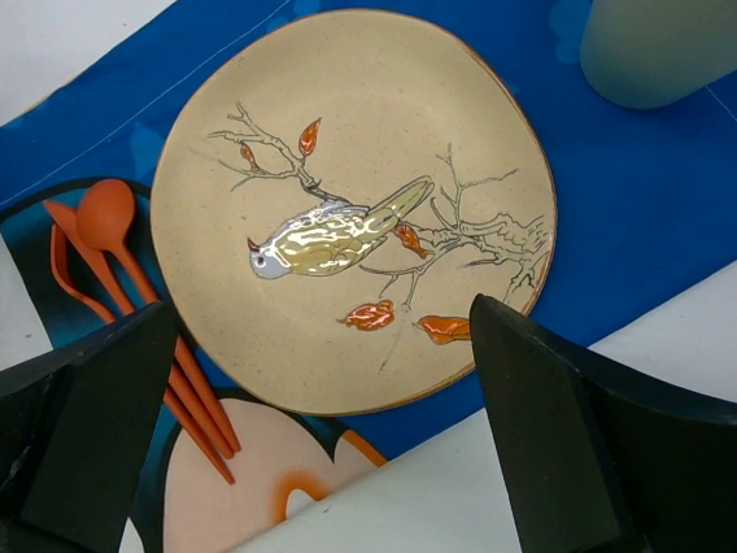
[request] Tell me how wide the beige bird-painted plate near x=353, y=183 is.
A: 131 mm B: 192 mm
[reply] B: 192 mm
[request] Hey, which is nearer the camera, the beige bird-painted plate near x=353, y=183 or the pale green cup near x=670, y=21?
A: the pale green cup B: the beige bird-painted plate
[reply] A: the pale green cup
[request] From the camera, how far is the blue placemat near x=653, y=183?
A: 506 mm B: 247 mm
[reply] B: 247 mm
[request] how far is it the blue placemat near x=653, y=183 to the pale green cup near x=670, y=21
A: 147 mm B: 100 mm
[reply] B: 100 mm
